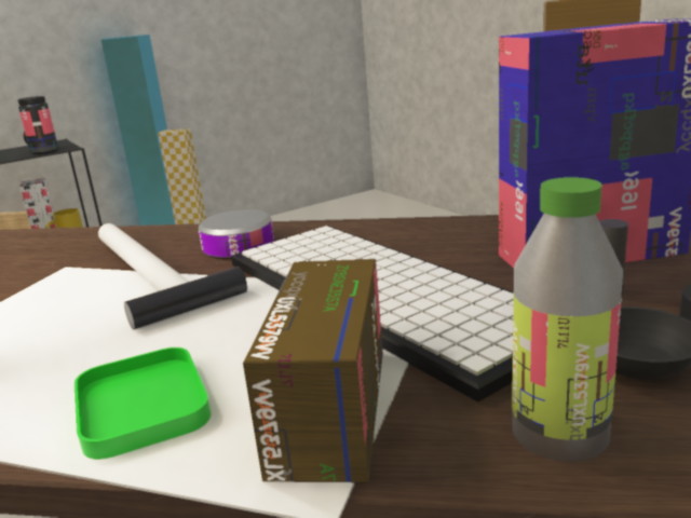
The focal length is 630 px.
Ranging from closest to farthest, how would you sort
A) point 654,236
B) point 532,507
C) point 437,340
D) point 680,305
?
point 532,507
point 437,340
point 680,305
point 654,236

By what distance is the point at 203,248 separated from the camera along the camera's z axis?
0.727 m

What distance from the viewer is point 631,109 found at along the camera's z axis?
0.557 m

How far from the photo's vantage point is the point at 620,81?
1.792ft

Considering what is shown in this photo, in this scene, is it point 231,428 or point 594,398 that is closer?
point 594,398

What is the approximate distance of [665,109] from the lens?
56.2cm

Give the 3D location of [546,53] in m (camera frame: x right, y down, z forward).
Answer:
(0.168, -0.171, 0.527)

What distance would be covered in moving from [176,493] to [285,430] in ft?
0.249

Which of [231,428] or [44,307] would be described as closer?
[231,428]

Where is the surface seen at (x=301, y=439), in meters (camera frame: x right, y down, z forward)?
(-0.024, 0.099, 0.347)

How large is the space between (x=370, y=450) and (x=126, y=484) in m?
0.144

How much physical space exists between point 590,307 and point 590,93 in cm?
29.0

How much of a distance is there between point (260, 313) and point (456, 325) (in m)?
0.182

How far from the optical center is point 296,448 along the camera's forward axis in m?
0.350

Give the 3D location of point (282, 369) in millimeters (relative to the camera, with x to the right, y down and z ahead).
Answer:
(-33, 58, 332)

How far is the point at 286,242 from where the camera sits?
0.701 m

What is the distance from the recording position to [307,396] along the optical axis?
0.336m

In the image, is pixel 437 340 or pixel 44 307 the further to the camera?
pixel 44 307

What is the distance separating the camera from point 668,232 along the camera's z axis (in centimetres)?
60.7

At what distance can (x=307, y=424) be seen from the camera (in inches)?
13.50

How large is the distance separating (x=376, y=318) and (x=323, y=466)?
119 millimetres

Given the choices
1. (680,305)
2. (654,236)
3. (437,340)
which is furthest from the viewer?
(654,236)

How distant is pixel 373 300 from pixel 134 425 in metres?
0.179
